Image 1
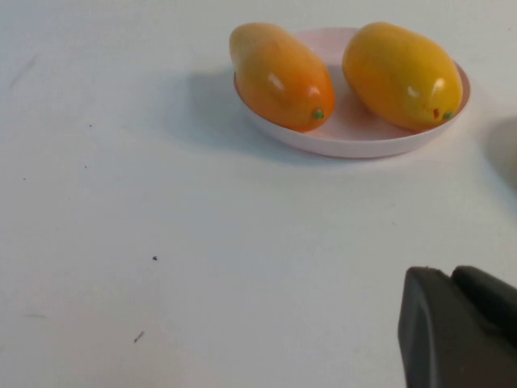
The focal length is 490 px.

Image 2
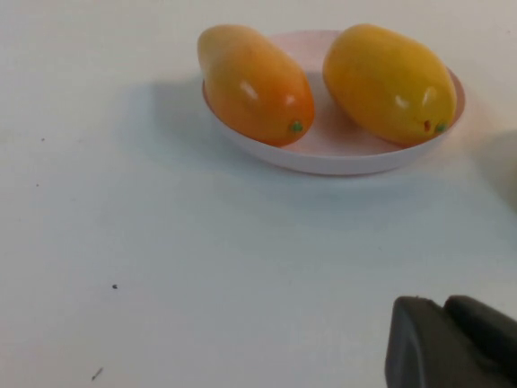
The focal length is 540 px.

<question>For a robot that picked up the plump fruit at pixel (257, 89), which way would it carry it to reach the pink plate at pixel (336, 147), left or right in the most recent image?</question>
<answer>Right</answer>
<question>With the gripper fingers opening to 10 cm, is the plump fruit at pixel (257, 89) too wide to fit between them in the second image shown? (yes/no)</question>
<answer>No</answer>
